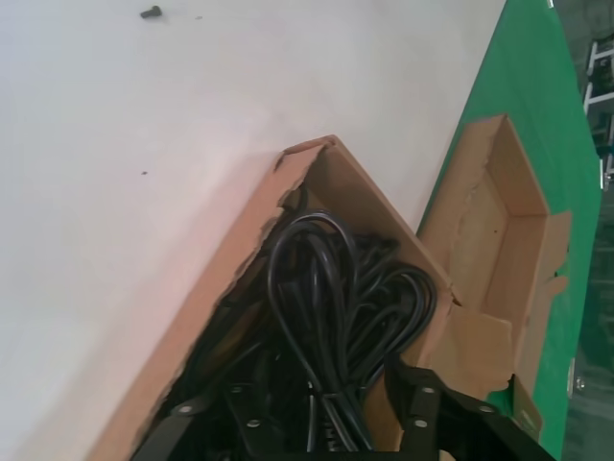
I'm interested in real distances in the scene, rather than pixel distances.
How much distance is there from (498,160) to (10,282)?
0.504 meters

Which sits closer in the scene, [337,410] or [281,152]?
[337,410]

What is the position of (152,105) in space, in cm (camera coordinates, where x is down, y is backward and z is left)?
(-7.1, -21.0, 8.8)

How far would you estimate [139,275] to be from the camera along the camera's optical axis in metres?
0.204

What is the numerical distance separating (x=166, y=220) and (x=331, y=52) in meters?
0.199

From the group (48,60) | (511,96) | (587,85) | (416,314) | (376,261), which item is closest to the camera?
(48,60)

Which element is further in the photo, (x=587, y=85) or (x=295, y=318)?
(x=587, y=85)

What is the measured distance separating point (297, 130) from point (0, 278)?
20.0 cm

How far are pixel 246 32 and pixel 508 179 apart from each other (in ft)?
1.308

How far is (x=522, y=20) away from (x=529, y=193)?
32.7 centimetres

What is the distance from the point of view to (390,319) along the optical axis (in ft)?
0.905

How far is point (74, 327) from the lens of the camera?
0.183m

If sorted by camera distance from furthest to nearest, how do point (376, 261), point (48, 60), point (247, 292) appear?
point (376, 261) > point (247, 292) > point (48, 60)

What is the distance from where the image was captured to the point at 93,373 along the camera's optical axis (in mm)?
188

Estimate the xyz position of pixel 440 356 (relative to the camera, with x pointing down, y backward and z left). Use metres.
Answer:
(0.116, -0.349, -0.123)

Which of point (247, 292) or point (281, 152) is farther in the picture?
point (281, 152)

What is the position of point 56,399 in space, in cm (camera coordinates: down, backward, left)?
(8.0, -17.7, 12.1)

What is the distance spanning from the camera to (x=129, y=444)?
16.5cm

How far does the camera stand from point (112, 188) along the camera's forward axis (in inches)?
7.71

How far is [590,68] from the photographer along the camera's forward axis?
3.655 meters

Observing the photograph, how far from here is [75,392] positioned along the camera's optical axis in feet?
0.600

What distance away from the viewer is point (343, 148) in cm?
23.3

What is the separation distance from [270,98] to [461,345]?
29.9cm
